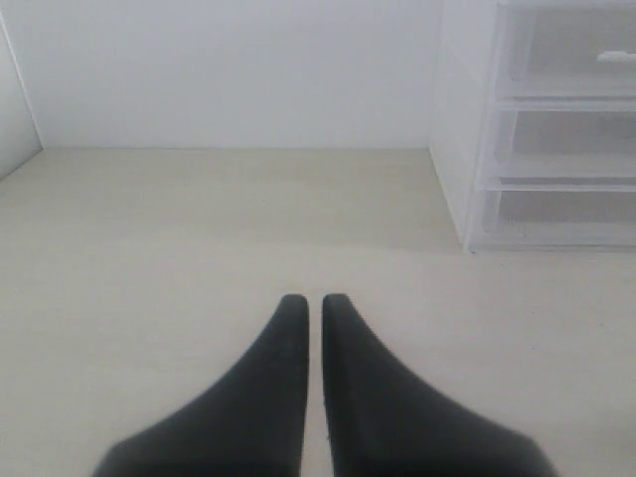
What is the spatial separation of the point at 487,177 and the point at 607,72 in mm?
119

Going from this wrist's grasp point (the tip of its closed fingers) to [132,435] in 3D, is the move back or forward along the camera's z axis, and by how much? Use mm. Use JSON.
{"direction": "forward", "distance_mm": 188}

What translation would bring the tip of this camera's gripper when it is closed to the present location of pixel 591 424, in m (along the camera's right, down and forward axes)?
(0.170, 0.098, 0.188)

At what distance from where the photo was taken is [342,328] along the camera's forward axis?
96 mm

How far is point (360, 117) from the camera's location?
2.188 ft

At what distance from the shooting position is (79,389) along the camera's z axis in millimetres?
343

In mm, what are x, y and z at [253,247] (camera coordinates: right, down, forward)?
(-62, 31, 486)

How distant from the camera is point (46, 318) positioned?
1.335 ft

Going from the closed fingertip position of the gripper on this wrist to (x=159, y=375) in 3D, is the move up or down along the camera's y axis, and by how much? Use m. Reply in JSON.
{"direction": "down", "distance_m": 0.081}

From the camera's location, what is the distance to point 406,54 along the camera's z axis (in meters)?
0.618

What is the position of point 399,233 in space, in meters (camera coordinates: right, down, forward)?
(0.086, 0.017, 0.503)

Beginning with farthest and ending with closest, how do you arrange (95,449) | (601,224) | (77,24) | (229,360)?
(77,24) > (601,224) > (229,360) > (95,449)

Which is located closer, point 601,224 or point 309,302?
point 309,302

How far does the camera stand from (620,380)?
336 millimetres

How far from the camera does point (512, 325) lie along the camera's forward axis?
385 mm

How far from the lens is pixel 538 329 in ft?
1.245

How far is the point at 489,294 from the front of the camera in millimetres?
416

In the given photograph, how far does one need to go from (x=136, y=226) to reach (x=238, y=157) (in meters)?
0.197

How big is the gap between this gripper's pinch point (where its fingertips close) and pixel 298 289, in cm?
31.0

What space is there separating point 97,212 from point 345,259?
29.4 cm

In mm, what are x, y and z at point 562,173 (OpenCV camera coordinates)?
(216, -38, 431)

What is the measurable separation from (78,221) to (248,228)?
0.628 feet

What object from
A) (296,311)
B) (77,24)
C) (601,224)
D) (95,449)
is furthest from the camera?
(77,24)

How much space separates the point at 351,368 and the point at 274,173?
0.563 meters

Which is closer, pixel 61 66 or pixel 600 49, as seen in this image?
pixel 600 49

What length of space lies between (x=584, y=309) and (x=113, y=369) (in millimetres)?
367

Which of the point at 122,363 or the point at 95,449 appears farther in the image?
the point at 122,363
